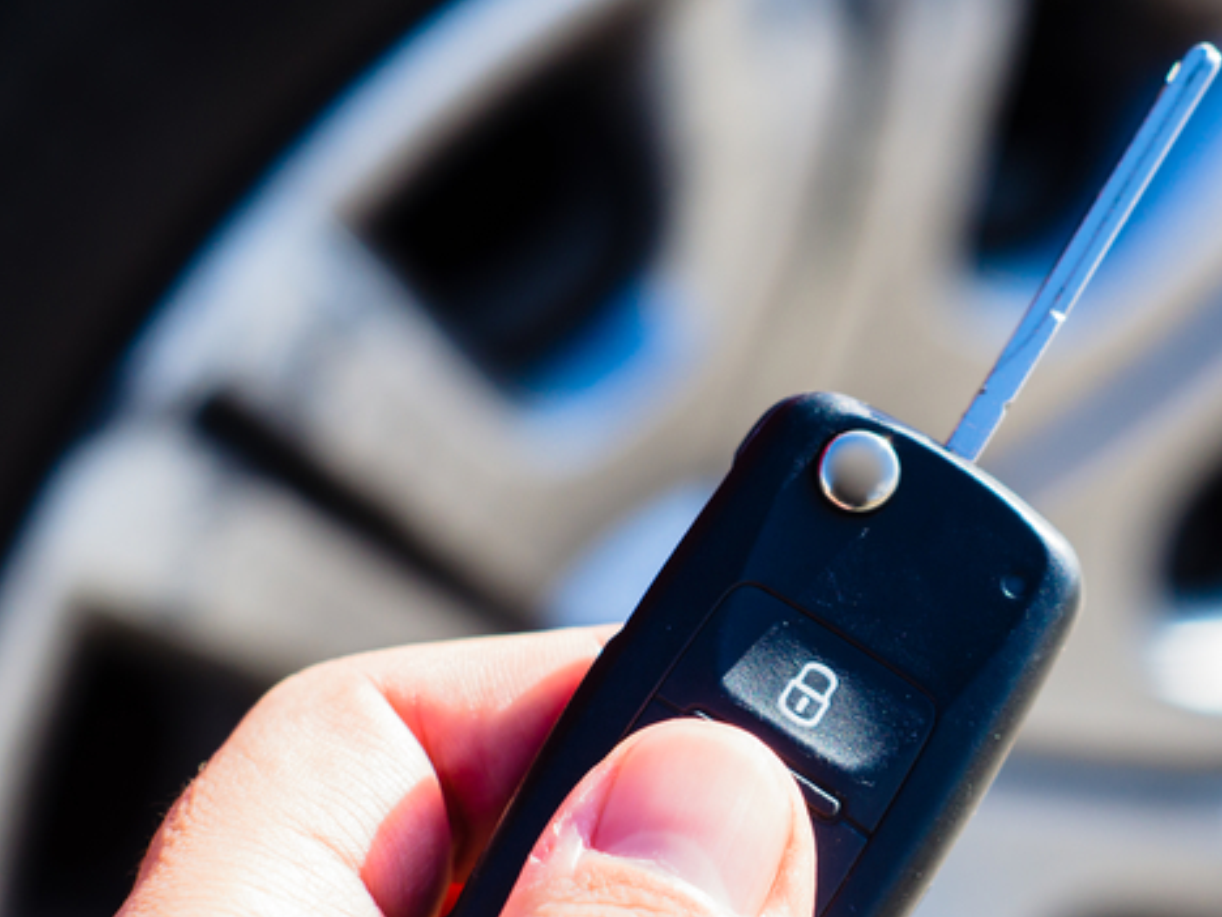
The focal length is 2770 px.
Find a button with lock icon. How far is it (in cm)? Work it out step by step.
Location: (805, 698)
Edges: (701, 630), (912, 764)
Size in the image = sqrt((912 - 701)^2 + (764 - 630)^2) = 250 px
Physical size: about 2.4 cm
Distance from the camera = focal length * physical size / size in the image = 2770 * 2.4 / 250 = 26.6 cm
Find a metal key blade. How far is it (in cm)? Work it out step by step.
Location: (1087, 246)
Edges: (956, 455), (1212, 48)
Size in the image = sqrt((1212 - 956)^2 + (455 - 48)^2) = 481 px
Physical size: about 4.5 cm
Distance from the camera = focal length * physical size / size in the image = 2770 * 4.5 / 481 = 25.9 cm
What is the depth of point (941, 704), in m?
0.268
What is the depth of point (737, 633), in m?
0.267
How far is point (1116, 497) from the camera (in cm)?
39.7
